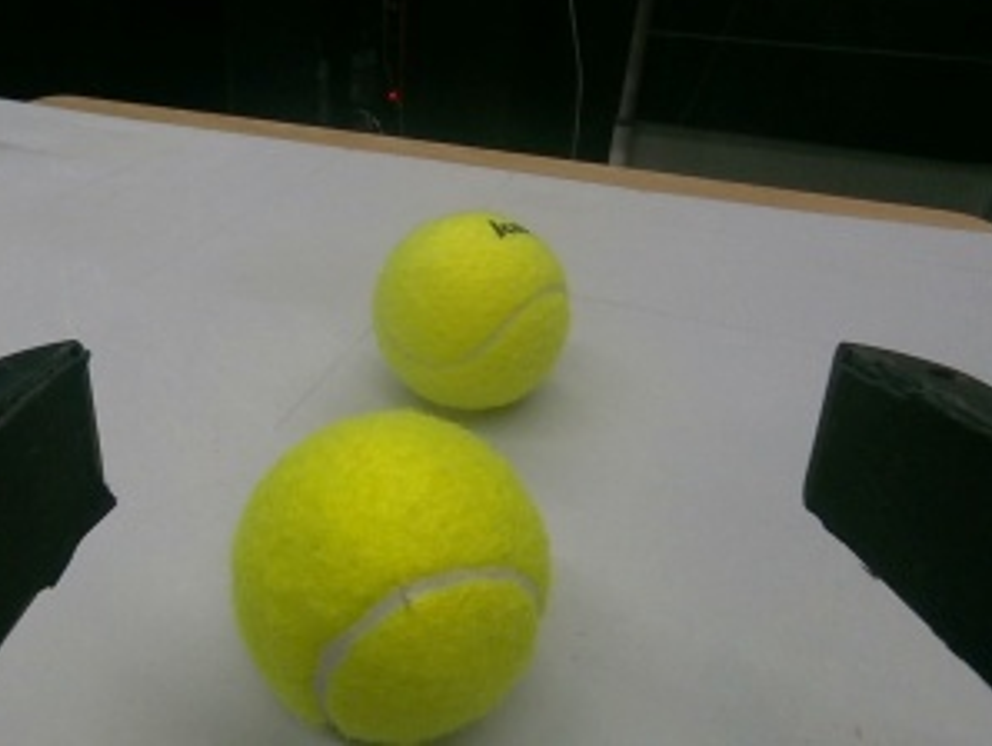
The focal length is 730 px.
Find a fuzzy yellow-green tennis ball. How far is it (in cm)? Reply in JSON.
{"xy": [391, 557], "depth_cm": 12.4}
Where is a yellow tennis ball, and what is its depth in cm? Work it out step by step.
Pixel: (474, 291)
Endpoints: (374, 311), (567, 311)
Size in pixels = 567 − 374 = 193 px
Physical size ≈ 6.1 cm
Depth = focal length × physical size / size in pixels = 730 × 6.1 / 193 = 23.1 cm
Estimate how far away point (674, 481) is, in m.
0.225
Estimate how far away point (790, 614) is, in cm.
18.4
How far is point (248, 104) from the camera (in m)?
1.500
